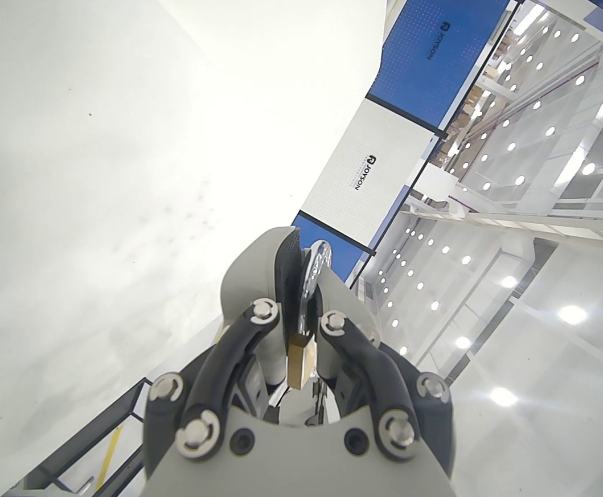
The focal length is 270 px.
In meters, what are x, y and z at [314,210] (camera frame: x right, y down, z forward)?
(0.152, -0.429, 3.125)

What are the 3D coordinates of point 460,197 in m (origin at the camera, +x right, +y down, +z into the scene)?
(5.983, -1.910, 10.045)

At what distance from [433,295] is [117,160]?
11.505 meters

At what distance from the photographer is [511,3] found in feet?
7.732

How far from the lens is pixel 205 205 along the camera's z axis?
9.46 inches

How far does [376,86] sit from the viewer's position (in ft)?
8.945

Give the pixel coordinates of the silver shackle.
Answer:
(317, 271)

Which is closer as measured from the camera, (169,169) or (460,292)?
(169,169)

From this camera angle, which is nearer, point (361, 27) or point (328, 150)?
point (361, 27)

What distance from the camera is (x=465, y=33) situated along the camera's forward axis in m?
2.468

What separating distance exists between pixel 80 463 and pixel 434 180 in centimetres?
1135.7

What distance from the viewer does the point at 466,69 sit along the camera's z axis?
2.526m

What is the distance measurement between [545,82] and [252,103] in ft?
41.357

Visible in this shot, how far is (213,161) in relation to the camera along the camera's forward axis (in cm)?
21.2

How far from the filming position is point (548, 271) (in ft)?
23.845

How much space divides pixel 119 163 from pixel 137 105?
0.030 metres

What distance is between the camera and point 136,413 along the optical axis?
213.1 cm

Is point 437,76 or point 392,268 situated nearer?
point 437,76
